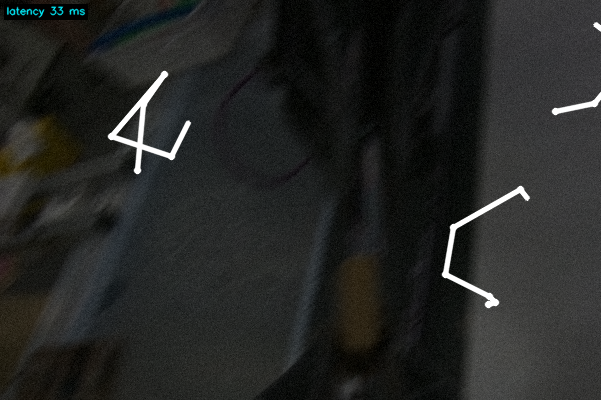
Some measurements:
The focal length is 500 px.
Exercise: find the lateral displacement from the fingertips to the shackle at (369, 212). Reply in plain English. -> Roughly 2 millimeters right.
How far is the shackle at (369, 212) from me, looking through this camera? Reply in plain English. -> 152 millimeters.
